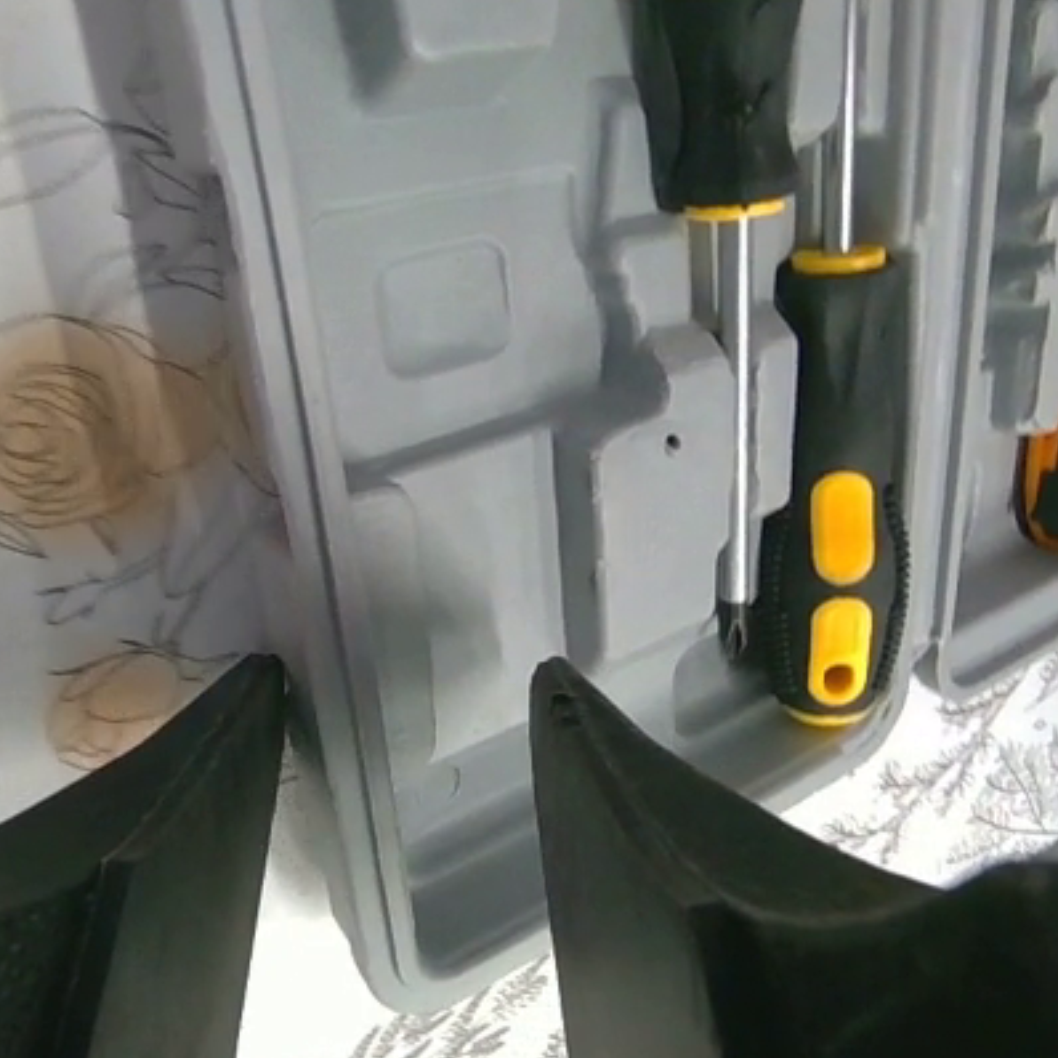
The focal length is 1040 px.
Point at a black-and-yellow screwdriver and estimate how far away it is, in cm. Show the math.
Position in the image: (836, 554)
Edges: (783, 314), (899, 321)
Span in the image = sqrt((899 - 783)^2 + (321 - 314)^2) = 116 px
Actual span: about 1.9 cm
Depth = focal length * actual span / span in the image = 1040 * 1.9 / 116 = 17.0 cm
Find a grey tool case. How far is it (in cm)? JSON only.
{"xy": [493, 389], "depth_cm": 14.8}
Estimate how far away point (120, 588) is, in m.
0.135
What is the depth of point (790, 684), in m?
0.185
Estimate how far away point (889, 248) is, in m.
0.162
